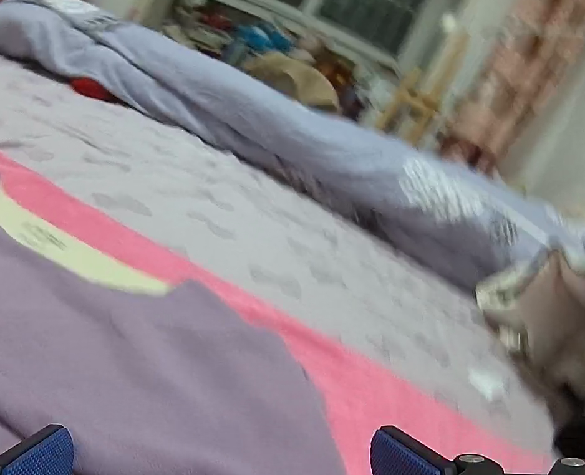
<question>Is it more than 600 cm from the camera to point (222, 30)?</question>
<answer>no</answer>
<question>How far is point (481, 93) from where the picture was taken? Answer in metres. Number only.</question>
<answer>2.003</answer>
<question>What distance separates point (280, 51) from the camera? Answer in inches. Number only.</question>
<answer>108.3</answer>
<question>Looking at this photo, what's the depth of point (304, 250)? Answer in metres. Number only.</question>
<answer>0.568</answer>
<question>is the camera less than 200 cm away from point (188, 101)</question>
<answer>yes</answer>
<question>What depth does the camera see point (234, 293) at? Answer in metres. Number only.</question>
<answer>0.355</answer>
